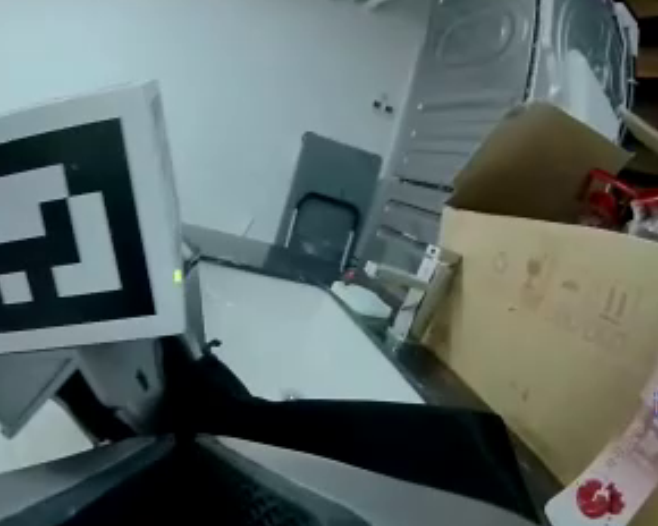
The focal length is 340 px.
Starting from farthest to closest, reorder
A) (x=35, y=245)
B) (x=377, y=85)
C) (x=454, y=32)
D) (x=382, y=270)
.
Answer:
(x=377, y=85) > (x=454, y=32) > (x=382, y=270) > (x=35, y=245)

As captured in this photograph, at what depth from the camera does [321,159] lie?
7.811ft

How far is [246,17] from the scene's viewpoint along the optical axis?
1988 millimetres

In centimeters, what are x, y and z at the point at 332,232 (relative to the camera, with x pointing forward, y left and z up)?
(254.1, -2.8, 21.9)

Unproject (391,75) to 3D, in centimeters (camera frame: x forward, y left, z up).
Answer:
(251.1, -53.0, 136.3)

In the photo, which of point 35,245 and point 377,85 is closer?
point 35,245

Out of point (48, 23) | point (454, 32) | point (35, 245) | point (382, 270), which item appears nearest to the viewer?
point (35, 245)

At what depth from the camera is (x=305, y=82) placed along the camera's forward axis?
226.6 cm

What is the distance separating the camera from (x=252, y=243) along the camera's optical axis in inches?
37.13

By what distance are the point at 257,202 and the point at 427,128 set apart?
1482 mm

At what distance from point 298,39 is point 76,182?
8.482 ft

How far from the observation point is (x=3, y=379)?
0.070m

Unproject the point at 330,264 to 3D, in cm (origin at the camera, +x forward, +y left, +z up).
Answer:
(103.2, -0.4, -0.3)

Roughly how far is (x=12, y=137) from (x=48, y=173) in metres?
0.014

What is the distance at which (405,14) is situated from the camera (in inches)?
95.33

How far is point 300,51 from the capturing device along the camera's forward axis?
2.195 meters

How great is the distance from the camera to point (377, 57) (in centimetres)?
243.0

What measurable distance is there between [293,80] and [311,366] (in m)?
2.222

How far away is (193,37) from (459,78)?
1.765 meters

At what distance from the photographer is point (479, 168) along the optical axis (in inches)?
24.11

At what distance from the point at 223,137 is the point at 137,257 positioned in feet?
7.607

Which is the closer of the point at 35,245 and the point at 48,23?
the point at 35,245

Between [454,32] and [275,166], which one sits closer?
[454,32]
